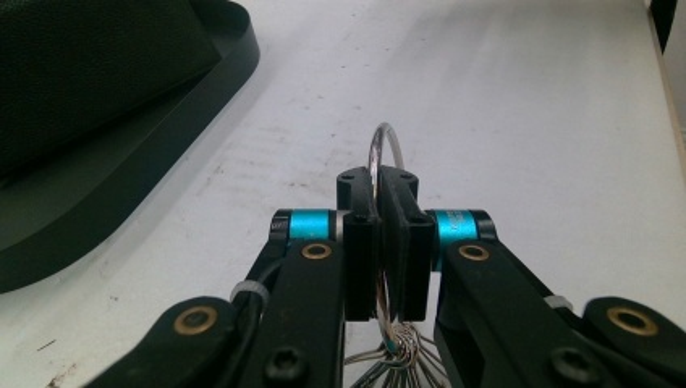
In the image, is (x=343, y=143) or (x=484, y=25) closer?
(x=343, y=143)

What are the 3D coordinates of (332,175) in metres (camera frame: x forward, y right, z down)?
(0.218, -0.007, -0.012)

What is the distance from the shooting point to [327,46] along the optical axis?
1.030 feet

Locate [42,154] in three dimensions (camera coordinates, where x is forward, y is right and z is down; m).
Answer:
(0.252, -0.218, -0.029)

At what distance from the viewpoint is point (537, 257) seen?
0.170 m

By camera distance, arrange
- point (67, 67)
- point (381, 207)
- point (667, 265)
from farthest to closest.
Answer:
1. point (67, 67)
2. point (667, 265)
3. point (381, 207)

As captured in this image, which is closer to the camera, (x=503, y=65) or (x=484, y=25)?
(x=503, y=65)

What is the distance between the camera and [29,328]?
0.582ft

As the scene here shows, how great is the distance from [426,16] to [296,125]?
0.580 ft

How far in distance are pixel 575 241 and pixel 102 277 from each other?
249 mm

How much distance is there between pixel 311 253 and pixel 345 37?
0.290 meters

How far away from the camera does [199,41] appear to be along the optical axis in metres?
0.287

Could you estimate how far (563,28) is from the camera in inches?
11.39

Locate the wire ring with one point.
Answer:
(385, 146)

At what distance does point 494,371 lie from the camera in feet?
0.177

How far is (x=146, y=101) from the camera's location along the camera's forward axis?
0.912 ft

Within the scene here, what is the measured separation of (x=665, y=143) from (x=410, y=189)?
197 millimetres

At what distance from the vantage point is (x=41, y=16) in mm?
235
